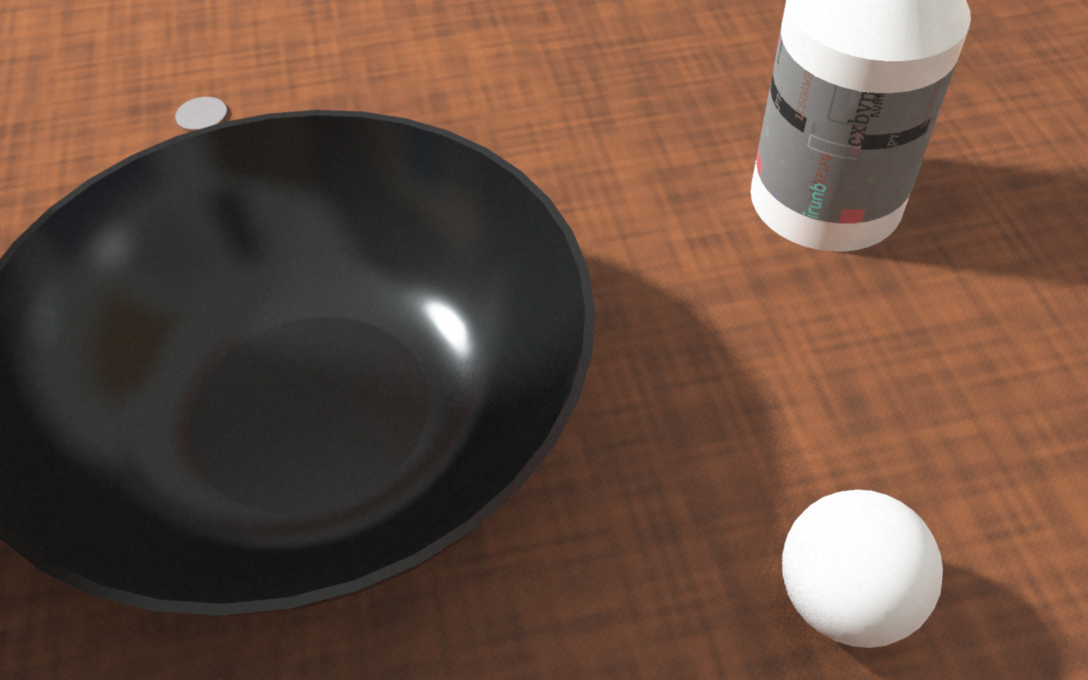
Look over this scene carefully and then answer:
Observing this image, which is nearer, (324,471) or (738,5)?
(324,471)

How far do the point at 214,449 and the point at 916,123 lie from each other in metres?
0.26

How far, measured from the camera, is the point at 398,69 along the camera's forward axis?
46.9 cm

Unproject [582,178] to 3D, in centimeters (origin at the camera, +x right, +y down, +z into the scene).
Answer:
(1.6, -6.5, 42.3)

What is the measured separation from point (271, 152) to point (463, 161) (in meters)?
0.07

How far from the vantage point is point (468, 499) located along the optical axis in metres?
0.31

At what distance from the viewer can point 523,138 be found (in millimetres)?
439

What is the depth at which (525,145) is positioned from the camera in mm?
436

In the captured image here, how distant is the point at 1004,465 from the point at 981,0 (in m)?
0.26

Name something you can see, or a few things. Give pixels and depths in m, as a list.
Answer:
- bowl [282, 361]: 0.362 m
- ball [862, 569]: 0.271 m

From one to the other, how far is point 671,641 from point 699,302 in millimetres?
130

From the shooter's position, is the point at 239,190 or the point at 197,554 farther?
the point at 239,190

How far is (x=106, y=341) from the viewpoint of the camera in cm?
34.9

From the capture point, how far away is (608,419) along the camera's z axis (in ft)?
1.15

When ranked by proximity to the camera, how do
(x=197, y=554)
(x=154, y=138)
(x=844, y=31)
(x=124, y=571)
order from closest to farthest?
(x=124, y=571) < (x=197, y=554) < (x=844, y=31) < (x=154, y=138)

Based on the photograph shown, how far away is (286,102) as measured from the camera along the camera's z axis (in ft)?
1.49

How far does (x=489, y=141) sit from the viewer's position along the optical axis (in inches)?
17.23

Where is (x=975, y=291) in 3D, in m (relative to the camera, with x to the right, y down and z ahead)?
(0.158, -0.018, 0.382)
